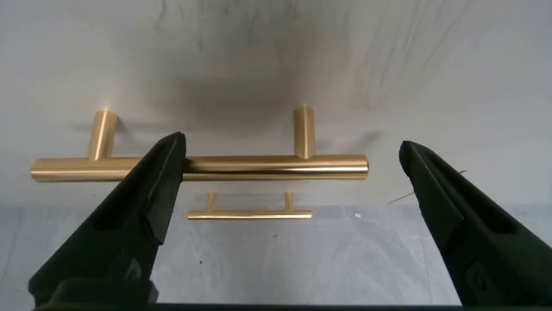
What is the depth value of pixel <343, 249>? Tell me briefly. It's 456 mm away.
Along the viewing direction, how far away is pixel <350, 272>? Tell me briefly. The camera is 447 mm from pixel <350, 272>.
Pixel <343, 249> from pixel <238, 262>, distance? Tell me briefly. About 172 mm.
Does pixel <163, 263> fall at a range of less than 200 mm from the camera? Nope
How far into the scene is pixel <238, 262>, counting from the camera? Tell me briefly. Around 456 mm.
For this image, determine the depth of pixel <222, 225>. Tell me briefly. 474 mm.
